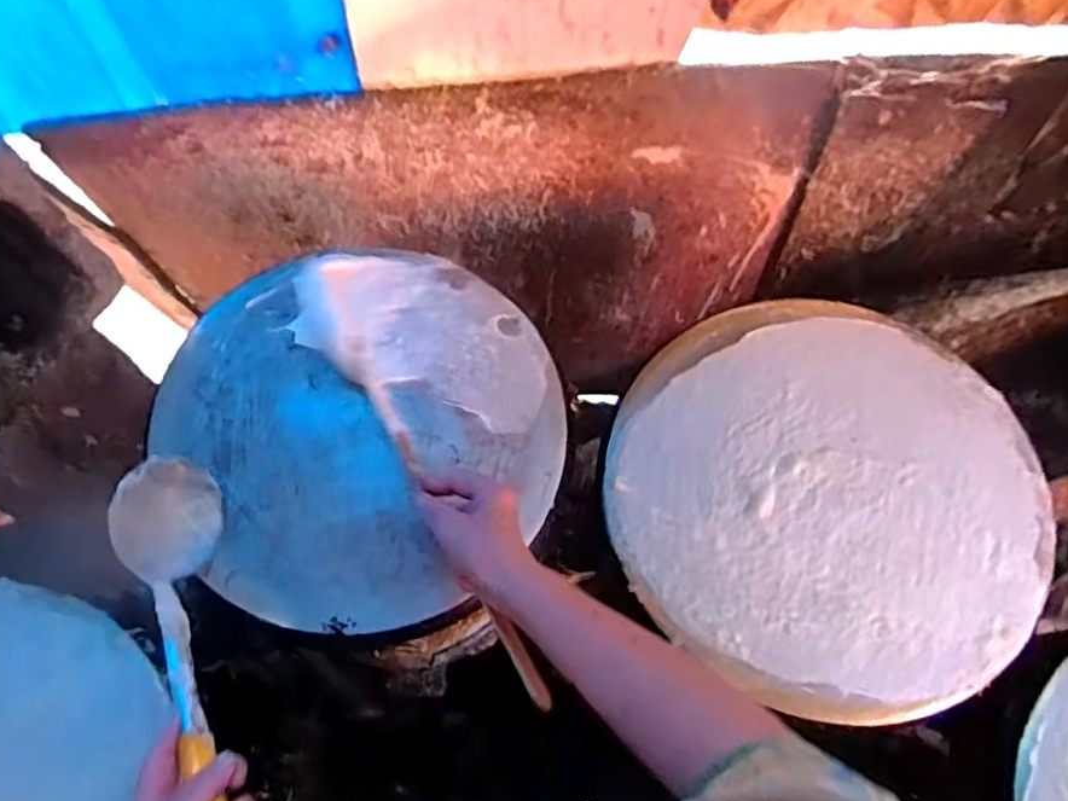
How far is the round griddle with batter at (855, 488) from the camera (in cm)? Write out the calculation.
Opposite edges: (604, 517), (1056, 520)
True size ≈ 39.6 cm
Size in pixels = √((1056 - 604)² + (520 - 517)²) = 452 px
Focal length ≈ 710 px
Distance from the camera = focal length · true size / size in pixels = 710 · 39.6 / 452 = 62.2 cm
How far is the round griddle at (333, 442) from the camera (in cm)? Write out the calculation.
Opposite edges: (146, 442), (567, 442)
True size ≈ 38.3 cm
Size in pixels = 567 - 146 = 421 px
Distance from the camera = focal length · true size / size in pixels = 710 · 38.3 / 421 = 64.6 cm
